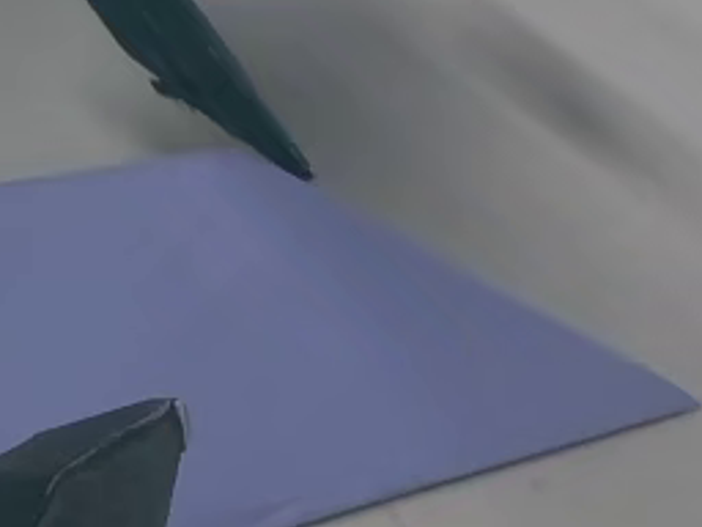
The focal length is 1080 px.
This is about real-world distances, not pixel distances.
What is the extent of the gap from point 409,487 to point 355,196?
0.071 meters

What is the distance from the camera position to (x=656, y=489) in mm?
171

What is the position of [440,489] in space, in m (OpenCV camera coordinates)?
(0.014, 0.037, 0.173)

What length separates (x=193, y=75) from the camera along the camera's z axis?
0.747 ft

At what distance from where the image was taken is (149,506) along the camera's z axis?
96 mm

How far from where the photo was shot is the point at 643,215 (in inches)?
8.56

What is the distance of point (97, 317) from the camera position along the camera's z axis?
0.657ft

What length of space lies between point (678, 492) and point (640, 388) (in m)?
0.022

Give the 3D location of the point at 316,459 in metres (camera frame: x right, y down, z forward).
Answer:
(-0.005, 0.032, 0.177)

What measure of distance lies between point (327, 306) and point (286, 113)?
60 mm

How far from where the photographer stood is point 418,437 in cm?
18.0

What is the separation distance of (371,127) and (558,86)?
4.6 centimetres

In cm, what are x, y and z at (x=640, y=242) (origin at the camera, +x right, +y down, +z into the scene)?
(5.8, -0.4, 21.2)

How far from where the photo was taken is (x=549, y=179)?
226 mm

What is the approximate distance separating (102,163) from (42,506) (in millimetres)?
164

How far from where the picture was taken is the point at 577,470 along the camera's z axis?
0.572 feet

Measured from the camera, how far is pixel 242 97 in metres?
0.227
